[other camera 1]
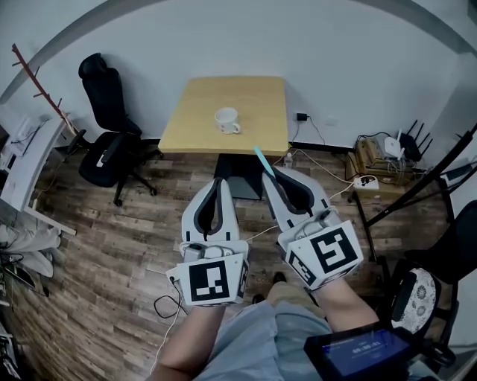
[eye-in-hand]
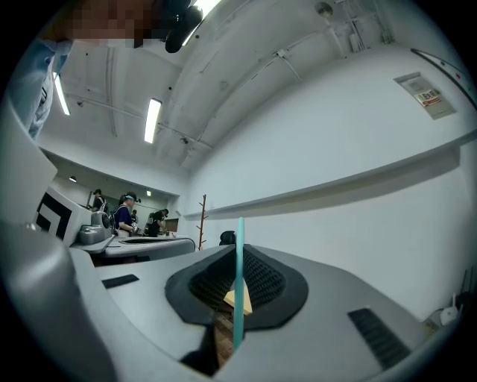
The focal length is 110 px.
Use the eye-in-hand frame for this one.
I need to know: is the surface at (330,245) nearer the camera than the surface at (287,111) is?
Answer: yes
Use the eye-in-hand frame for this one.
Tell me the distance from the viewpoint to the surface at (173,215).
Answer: 486.0 cm
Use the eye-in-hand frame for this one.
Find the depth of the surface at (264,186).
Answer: 113.0 cm
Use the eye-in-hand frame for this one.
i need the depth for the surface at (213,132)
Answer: 226.4 cm
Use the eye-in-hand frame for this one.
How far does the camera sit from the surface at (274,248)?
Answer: 101.0 cm
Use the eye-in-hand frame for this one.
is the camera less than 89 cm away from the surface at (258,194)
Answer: no
